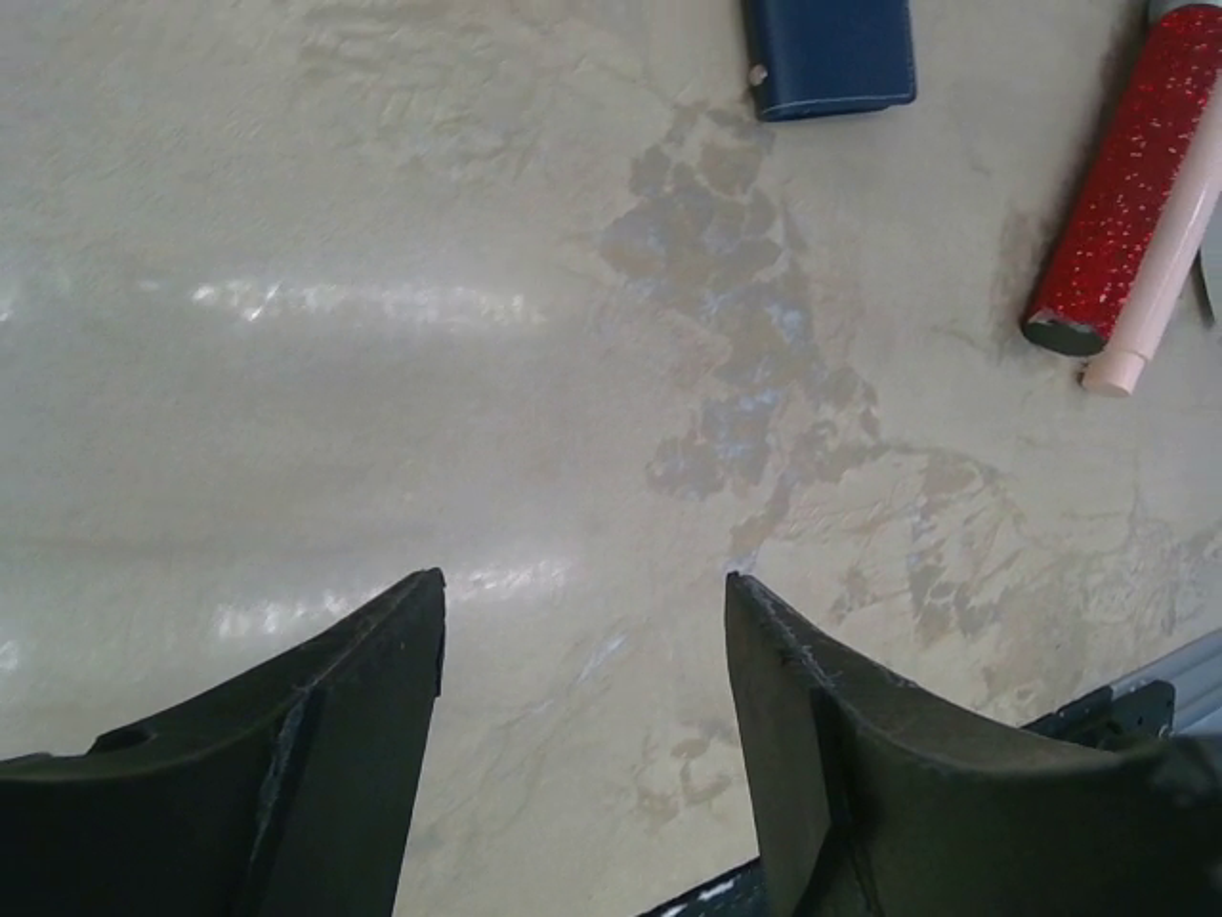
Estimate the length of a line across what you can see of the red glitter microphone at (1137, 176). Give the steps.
True span ≈ 3.8 cm
Endpoints: (1096, 159), (1170, 190)
Apparent span = sqrt((1170 - 1096)^2 + (190 - 159)^2) = 80 px
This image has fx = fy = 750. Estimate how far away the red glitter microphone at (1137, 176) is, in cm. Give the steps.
Depth = focal length * true span / apparent span = 750 * 3.8 / 80 = 35.6 cm
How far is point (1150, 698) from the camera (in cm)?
50.9
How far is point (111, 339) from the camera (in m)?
0.19
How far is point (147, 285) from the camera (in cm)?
18.8
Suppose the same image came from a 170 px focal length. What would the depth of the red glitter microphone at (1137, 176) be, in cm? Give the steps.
Depth = focal length * true span / apparent span = 170 * 3.8 / 80 = 8.1 cm
